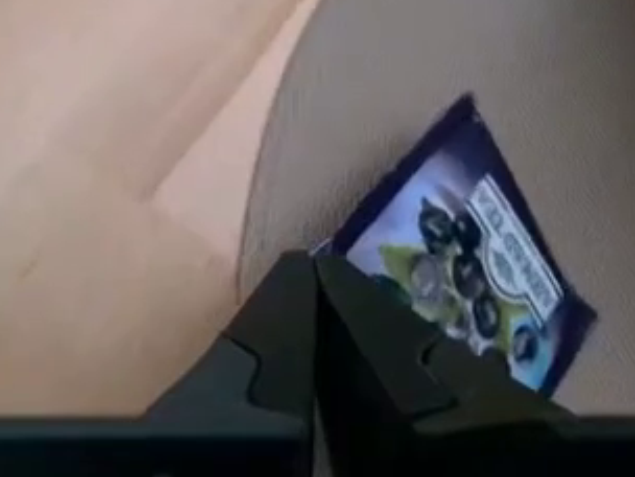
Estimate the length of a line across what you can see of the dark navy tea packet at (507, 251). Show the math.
Real size ≈ 6.0 cm
Edge pixels: (393, 169), (594, 315)
Size in the image = √((594 − 393)² + (315 − 169)²) = 248 px
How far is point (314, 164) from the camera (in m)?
0.150
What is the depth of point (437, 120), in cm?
16.3
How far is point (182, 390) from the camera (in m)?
0.064
